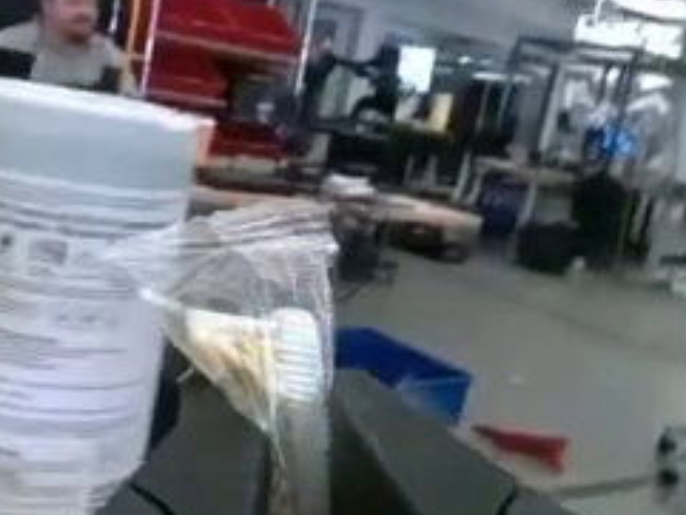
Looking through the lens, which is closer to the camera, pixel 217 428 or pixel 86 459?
pixel 217 428

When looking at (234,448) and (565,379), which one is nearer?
(234,448)

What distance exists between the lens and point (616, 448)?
11.193 ft

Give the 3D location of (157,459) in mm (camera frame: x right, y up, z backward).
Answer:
(-16, -17, -78)

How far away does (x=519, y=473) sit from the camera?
2.979 m

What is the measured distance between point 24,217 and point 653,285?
5.953m

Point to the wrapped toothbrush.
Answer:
[254, 348]

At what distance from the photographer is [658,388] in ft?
14.359

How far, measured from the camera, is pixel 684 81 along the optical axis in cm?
553.2

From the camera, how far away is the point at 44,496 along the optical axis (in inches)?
14.34

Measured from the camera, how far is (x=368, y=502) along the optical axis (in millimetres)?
84

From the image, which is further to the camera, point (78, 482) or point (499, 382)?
point (499, 382)

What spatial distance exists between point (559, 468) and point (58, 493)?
289.6 centimetres

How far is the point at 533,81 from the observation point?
222.24 inches

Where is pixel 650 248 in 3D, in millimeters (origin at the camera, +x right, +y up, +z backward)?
(1773, 52, -5736)

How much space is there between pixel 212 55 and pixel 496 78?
187.9 centimetres

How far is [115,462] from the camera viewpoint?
385mm

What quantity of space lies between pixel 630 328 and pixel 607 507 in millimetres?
2647
